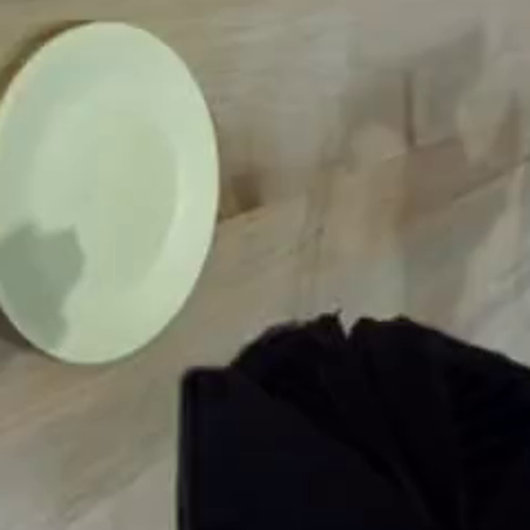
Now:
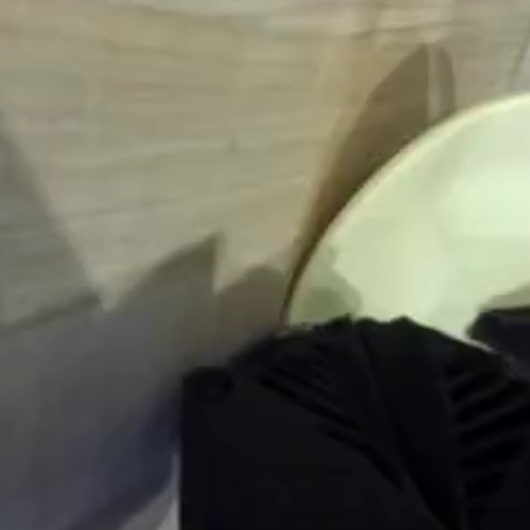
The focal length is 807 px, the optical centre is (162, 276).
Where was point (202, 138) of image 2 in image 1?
out of view
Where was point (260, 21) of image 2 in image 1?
out of view
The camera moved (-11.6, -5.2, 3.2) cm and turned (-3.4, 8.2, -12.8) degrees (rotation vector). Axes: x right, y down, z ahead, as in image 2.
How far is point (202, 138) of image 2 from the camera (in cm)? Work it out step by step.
Same point in image 1: out of view, so can't triangulate
Depth by eye ≈ 13.5 cm
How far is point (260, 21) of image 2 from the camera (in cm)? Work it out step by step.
Same point in image 1: out of view, so can't triangulate
Depth by eye ≈ 13.7 cm
